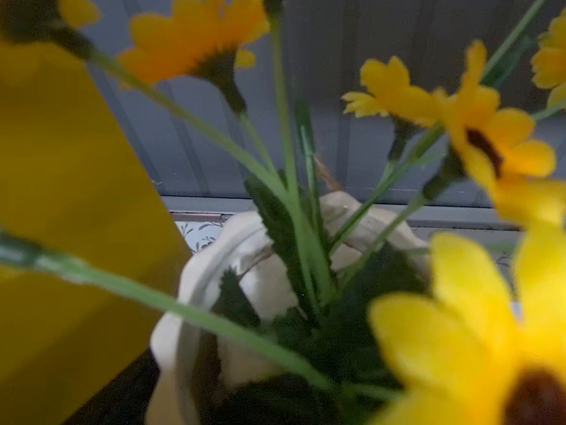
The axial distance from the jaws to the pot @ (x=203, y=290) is 8 mm.
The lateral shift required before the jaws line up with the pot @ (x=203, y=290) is 35 mm to the left.
